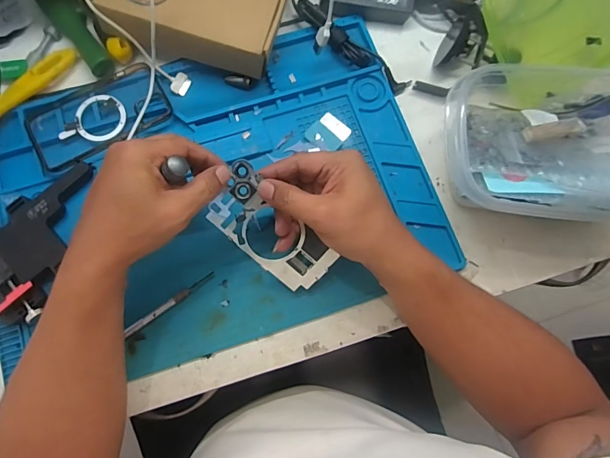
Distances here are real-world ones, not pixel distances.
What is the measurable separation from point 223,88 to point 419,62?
0.774 ft

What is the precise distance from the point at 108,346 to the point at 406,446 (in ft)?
0.807

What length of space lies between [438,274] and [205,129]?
28.5 centimetres

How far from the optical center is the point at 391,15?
50.2 centimetres

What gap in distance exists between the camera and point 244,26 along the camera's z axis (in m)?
0.420

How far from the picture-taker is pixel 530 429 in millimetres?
373

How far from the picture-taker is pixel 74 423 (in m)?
0.306

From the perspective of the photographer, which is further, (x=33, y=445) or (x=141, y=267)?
(x=141, y=267)

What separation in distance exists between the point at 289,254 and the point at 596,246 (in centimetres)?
33.0

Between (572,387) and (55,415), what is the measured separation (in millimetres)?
428

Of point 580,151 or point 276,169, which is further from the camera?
point 580,151

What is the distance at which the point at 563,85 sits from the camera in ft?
1.490

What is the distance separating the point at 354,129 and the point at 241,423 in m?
0.339

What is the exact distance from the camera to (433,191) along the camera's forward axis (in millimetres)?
459

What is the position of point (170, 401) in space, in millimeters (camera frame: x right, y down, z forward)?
(-134, 172, 392)

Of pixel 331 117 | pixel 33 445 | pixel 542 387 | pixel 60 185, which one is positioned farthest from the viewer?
pixel 331 117

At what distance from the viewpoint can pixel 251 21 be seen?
1.385 ft

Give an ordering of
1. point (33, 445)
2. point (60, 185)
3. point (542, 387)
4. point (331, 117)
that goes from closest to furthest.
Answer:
point (33, 445) → point (542, 387) → point (60, 185) → point (331, 117)

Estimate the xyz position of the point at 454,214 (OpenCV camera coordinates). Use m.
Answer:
(0.161, -0.016, 0.459)

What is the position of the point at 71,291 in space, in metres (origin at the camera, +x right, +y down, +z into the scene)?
(-0.179, 0.048, 0.295)

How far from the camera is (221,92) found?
46.3 centimetres

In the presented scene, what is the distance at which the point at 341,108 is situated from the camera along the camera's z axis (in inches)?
18.64

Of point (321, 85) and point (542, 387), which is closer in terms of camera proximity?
point (542, 387)
